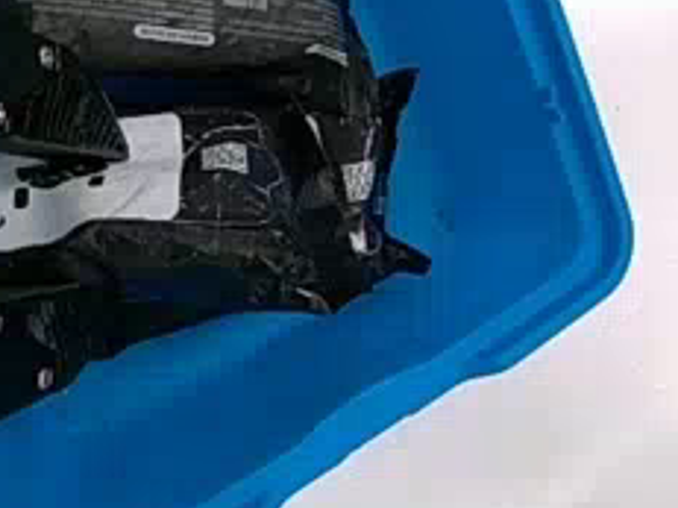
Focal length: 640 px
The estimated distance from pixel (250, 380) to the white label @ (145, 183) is 9.4 centimeters.
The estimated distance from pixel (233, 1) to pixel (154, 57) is 3.2 centimeters.
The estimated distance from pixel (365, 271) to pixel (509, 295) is 5.4 centimeters.
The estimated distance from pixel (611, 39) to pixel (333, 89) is 19.1 centimeters.
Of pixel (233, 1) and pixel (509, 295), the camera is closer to pixel (233, 1).
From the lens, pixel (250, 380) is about 23.8 centimeters away.
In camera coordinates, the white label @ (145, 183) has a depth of 17.3 centimeters.
